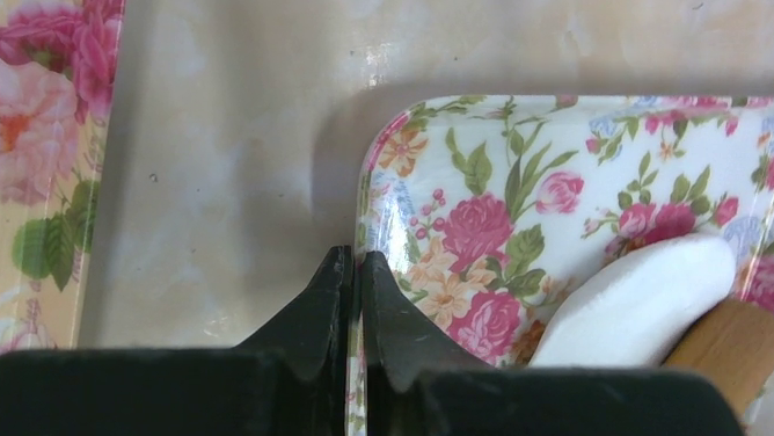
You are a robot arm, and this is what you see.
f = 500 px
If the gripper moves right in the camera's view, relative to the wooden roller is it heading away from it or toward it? Toward it
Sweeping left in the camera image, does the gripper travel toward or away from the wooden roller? Away from
